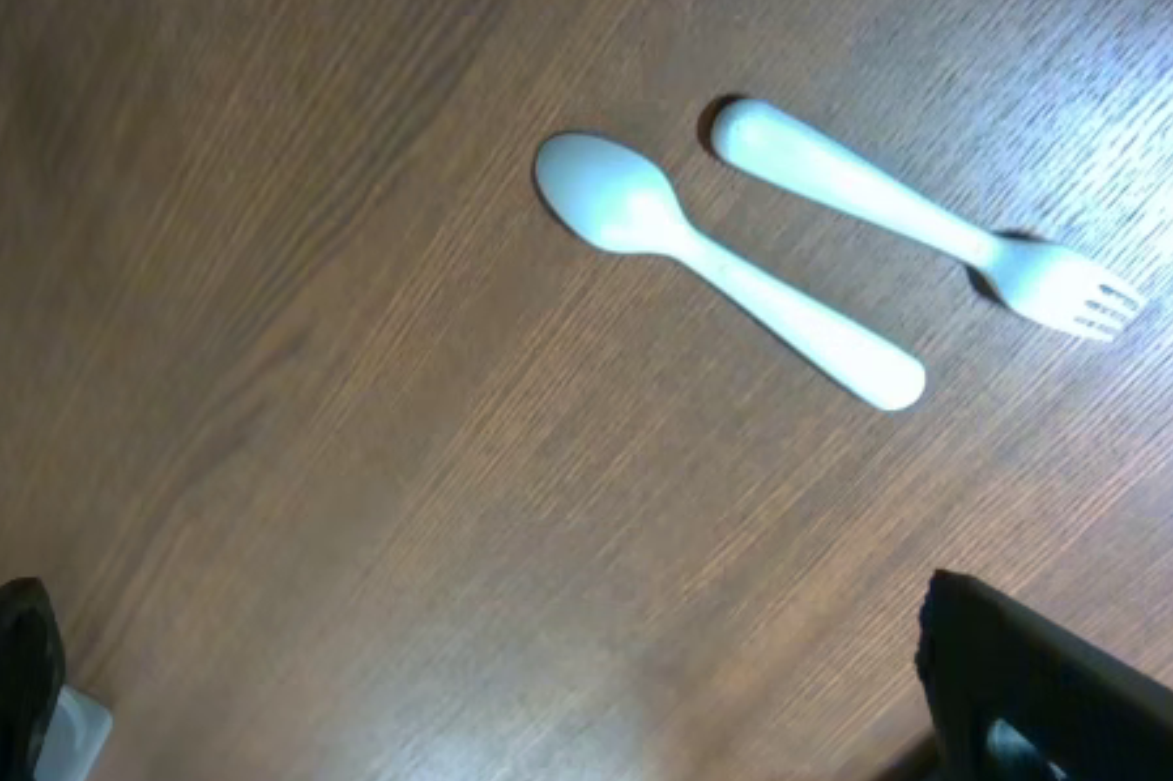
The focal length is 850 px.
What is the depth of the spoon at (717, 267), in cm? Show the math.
Real size: about 16.0 cm
Edge pixels: (539, 149), (913, 398)
Apparent size = sqrt((913 - 539)^2 + (398 - 149)^2) = 449 px
Depth = focal length * real size / apparent size = 850 * 16.0 / 449 = 30.3 cm
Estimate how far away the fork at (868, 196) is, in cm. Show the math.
Real size: about 15.8 cm
Edge pixels: (714, 122), (1128, 322)
Apparent size = sqrt((1128 - 714)^2 + (322 - 122)^2) = 460 px
Depth = focal length * real size / apparent size = 850 * 15.8 / 460 = 29.2 cm
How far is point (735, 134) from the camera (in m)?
0.275
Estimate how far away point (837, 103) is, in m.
0.275
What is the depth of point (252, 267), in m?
0.316
